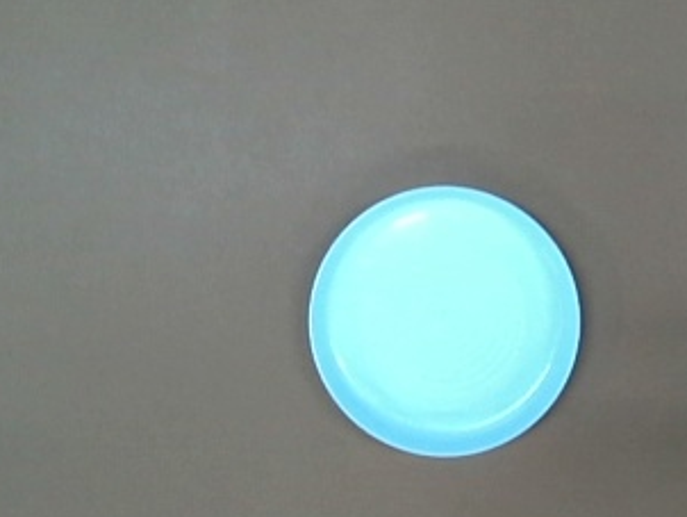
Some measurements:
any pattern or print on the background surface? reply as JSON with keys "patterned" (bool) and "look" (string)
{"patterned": false, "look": "plain matte grey-brown"}
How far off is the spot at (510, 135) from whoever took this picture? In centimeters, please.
59.9 centimetres.
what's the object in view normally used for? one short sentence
It's normally used for holding or serving food.
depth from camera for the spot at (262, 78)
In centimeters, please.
62.8 centimetres.
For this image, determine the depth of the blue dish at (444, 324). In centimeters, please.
61.2 centimetres.
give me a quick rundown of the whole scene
A single round, light blue plate with a raised rim sits right of centre on a plain grey-brown surface. It looks empty, and nothing else is in view.
